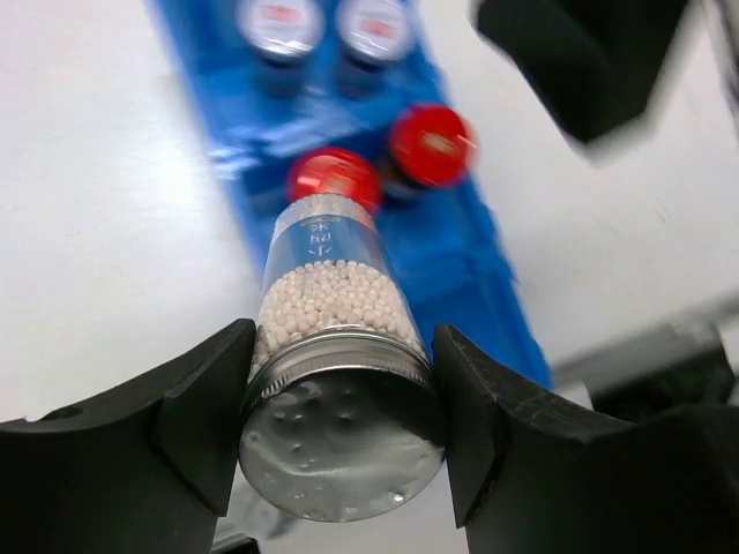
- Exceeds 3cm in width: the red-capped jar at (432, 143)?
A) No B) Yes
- B)
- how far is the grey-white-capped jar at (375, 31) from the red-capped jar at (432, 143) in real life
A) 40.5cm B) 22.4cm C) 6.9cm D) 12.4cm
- D)
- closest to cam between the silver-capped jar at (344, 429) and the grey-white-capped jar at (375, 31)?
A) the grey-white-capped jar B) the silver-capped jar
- B)
